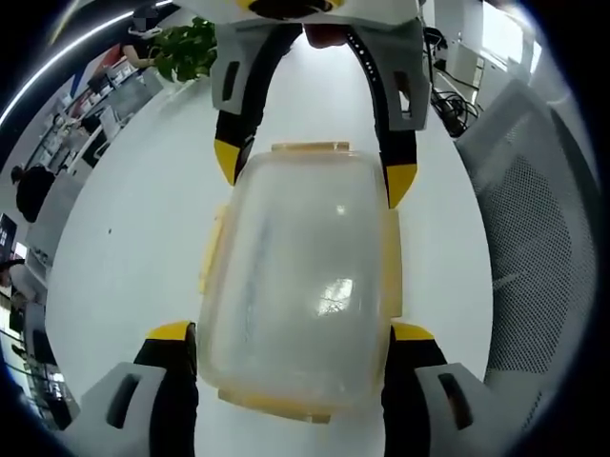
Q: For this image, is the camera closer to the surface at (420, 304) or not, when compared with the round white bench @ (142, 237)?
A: yes
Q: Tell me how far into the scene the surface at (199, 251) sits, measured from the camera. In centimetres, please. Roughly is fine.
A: around 21cm
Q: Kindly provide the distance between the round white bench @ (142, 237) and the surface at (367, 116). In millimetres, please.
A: around 399mm
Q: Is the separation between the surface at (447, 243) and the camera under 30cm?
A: yes
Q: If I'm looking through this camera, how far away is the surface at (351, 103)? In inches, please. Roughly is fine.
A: around 12in
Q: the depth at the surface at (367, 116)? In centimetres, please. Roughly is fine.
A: around 27cm
